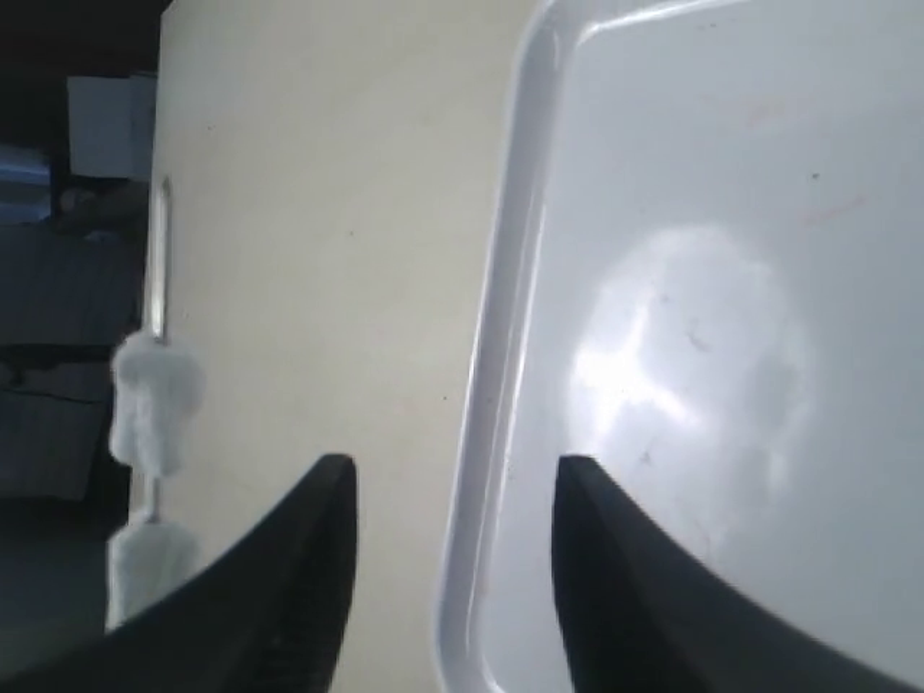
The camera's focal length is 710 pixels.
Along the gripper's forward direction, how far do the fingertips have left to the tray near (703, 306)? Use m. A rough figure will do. 0.07
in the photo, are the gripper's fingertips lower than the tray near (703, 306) yes
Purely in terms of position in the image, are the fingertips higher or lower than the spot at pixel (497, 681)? higher
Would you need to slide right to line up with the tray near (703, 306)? yes
